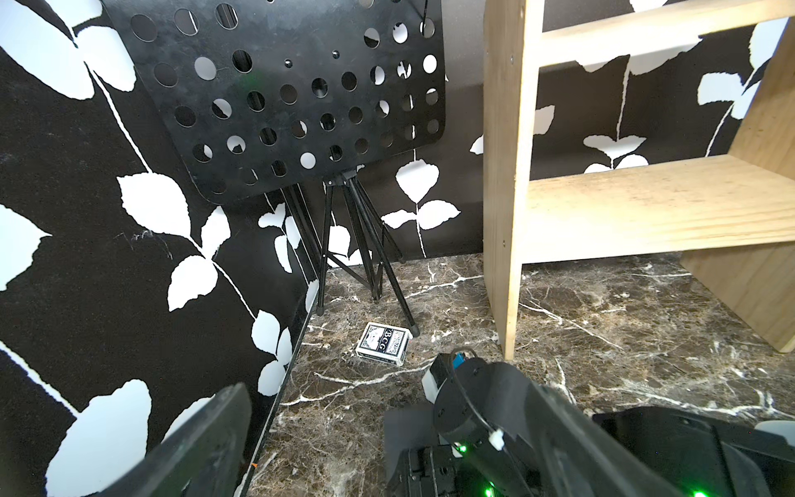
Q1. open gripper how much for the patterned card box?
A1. 93 millimeters.

